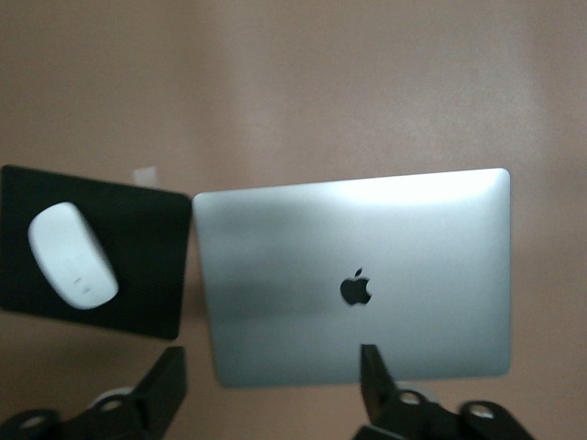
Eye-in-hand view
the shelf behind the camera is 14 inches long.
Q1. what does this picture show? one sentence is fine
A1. a closed silver laptop sits on a brownish surface next to a white mouse on a black pad, with dark gripper parts at the bottom edge.

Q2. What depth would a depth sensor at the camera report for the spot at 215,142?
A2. 34.8 centimetres

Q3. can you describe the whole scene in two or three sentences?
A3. the camera looks down at a plain brownish surface with a closed silver laptop on it. to the left of the laptop there's a black pad with a white mouse on top. two dark gripper fingers poke in from the bottom of the view.

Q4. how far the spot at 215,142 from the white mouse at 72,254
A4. 18.1 centimetres

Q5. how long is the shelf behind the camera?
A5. the shelf is 14 inches long.

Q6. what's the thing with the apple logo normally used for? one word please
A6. computing

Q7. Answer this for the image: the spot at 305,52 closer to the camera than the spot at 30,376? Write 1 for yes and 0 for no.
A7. 1

